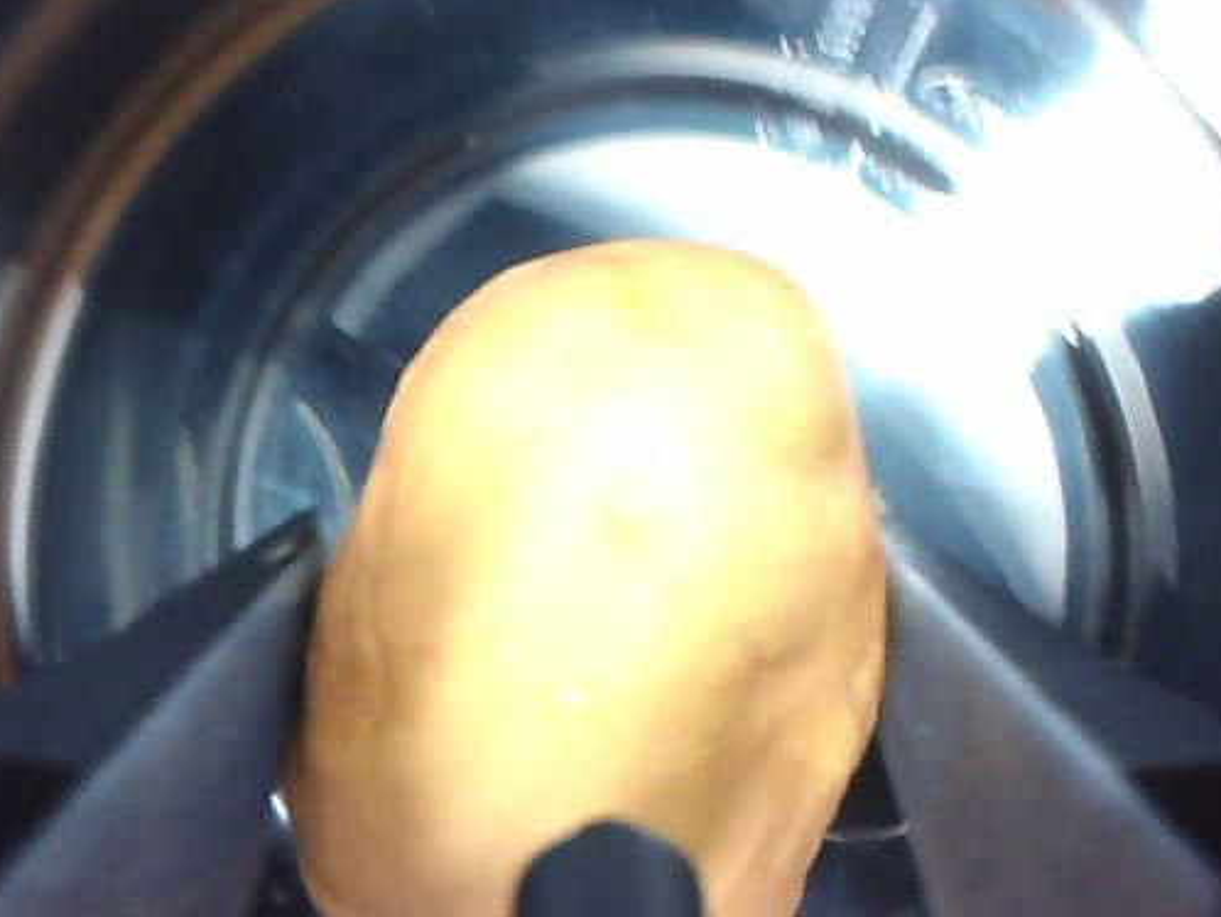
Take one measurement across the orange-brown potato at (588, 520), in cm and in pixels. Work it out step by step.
Actual size ≈ 5.4 cm
Opposite edges: (588, 248), (588, 827)
Size in the image = 827 − 248 = 579 px
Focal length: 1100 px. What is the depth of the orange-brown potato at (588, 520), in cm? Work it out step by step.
Depth = focal length × actual size / size in the image = 1100 × 5.4 / 579 = 10.3 cm
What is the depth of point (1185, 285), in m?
0.148
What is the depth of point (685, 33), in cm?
16.7
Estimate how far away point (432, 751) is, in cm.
9.2
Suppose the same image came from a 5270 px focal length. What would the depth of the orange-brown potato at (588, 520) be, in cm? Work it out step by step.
Depth = focal length × actual size / size in the image = 5270 × 5.4 / 579 = 49.2 cm
